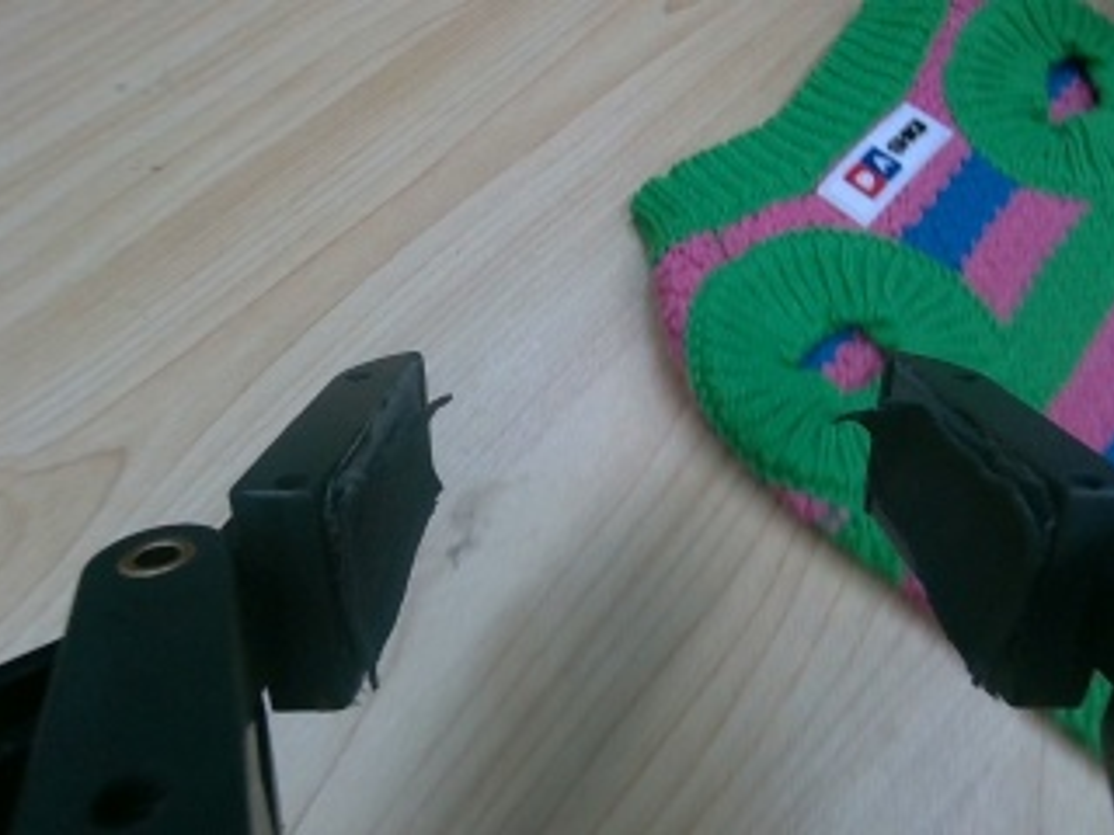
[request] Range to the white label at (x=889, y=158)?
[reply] The camera is 7 inches from the white label at (x=889, y=158).
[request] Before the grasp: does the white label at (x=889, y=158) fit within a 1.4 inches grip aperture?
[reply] yes
